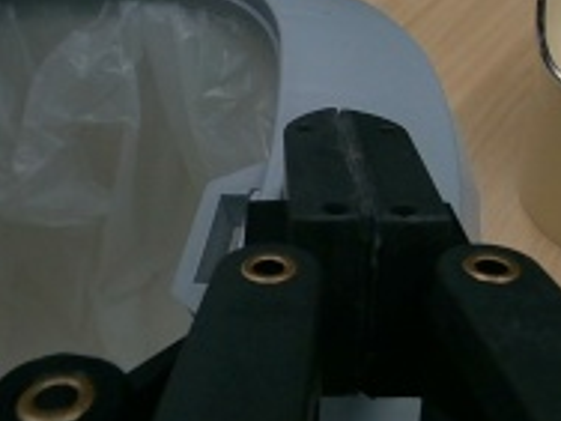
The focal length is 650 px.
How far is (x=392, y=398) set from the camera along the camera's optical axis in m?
0.09

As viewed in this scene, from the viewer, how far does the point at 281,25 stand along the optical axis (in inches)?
5.82

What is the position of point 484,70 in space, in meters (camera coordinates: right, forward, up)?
(0.156, 0.487, 0.107)

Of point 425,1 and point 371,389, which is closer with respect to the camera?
point 371,389

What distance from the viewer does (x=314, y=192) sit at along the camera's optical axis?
9.0cm

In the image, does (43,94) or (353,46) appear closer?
(353,46)

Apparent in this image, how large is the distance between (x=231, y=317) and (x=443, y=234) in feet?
0.10

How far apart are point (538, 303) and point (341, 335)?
0.03 metres

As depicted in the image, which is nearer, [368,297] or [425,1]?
[368,297]

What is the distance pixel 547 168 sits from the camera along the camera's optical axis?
1.156 ft

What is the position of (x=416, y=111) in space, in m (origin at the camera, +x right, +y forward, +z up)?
(0.025, 0.120, 0.018)

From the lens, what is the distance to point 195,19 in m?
0.19

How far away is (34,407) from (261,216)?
0.141ft

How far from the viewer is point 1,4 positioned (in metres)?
0.20

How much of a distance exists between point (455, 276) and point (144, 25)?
0.15 metres

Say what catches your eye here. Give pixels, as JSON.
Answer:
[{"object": "see-through whitish liner", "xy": [67, 141]}]

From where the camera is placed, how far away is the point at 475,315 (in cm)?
6.9

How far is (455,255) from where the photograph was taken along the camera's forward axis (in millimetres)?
80
